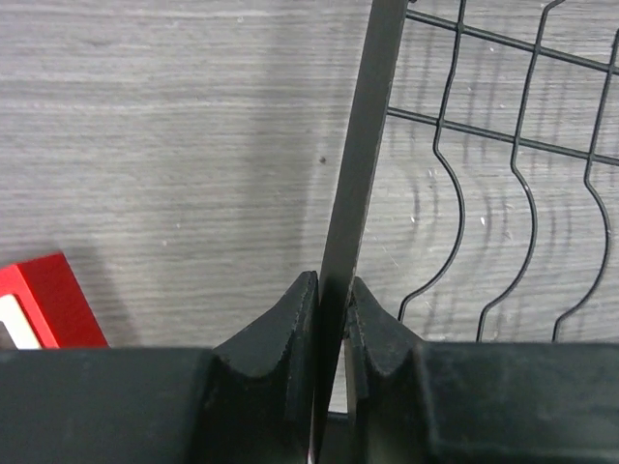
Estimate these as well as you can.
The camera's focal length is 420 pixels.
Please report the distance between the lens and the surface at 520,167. 190 mm
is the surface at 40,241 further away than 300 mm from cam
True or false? false
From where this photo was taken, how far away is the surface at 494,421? 30 mm
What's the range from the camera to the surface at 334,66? 178 mm
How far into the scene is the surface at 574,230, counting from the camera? 196 mm
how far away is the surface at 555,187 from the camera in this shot 193 mm
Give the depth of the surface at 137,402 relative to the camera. 32 mm
